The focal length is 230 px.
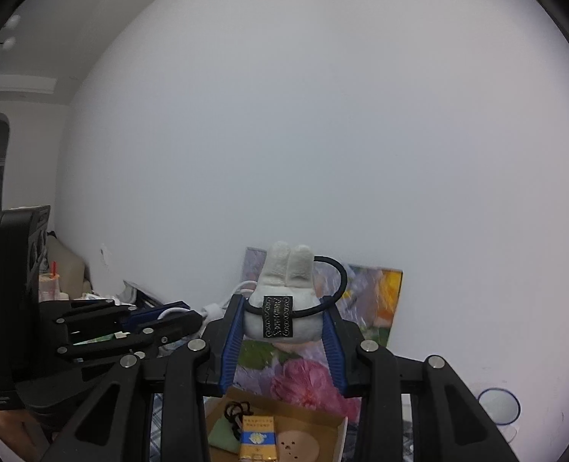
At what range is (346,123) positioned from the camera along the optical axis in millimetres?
374

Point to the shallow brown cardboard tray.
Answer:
(339, 448)

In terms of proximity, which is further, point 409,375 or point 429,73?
point 429,73

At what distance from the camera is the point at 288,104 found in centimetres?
41.9

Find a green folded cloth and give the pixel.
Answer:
(222, 437)

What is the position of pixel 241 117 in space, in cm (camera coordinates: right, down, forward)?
(-9.5, -25.5, 47.0)

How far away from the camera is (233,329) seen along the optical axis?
8.9 cm

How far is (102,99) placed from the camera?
82.4 centimetres

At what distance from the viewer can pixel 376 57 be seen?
331mm

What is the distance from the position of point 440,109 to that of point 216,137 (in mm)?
477

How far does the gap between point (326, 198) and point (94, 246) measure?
1152mm

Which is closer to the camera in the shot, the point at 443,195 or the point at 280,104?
the point at 443,195

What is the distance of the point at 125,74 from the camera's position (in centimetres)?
71.3

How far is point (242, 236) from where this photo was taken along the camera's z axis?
0.483 m

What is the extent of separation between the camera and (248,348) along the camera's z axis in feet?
1.391

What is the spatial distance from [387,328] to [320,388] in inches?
6.41

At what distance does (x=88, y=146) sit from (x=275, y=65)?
1.186 metres

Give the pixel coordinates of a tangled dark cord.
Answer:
(236, 412)

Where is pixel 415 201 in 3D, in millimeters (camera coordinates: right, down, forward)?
(212, -50, 334)

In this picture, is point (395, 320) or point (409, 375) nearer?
point (409, 375)
